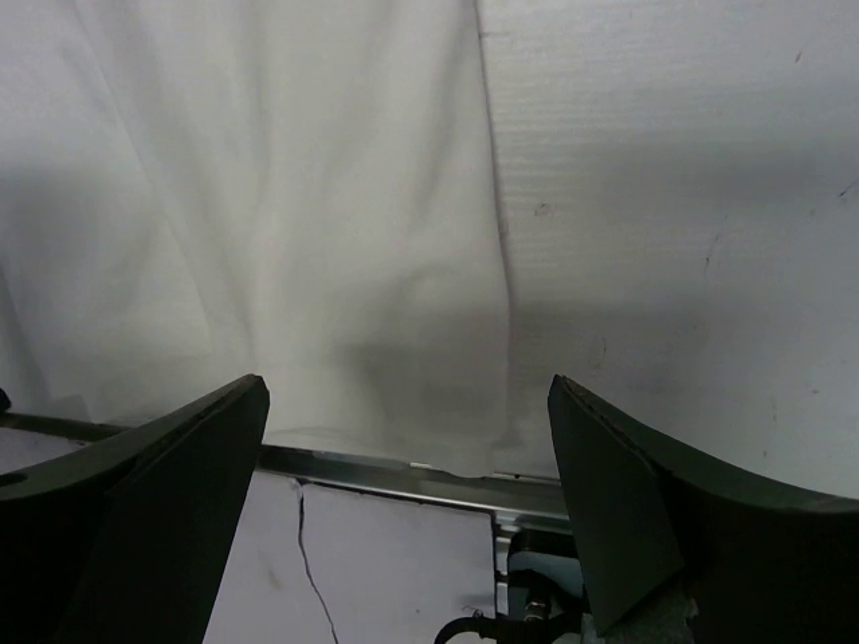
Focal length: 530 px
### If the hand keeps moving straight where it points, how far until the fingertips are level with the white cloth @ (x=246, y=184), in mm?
70 mm.

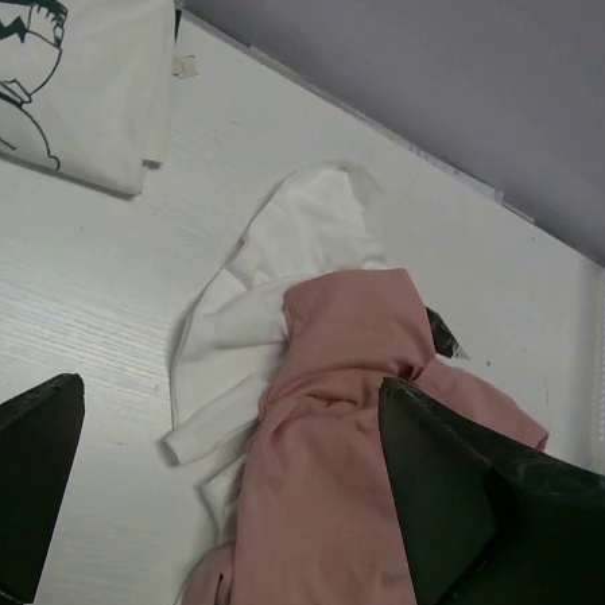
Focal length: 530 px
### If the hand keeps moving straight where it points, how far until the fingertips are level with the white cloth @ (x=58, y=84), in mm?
312 mm.

